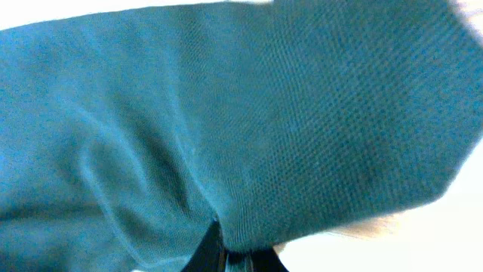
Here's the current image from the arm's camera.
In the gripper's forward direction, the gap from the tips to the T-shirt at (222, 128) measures 2.0 cm.
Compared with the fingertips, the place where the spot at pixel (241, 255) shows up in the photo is lower.
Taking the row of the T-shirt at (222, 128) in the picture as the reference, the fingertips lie below it.
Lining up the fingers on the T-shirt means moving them 0.7 cm left and 3.2 cm up.
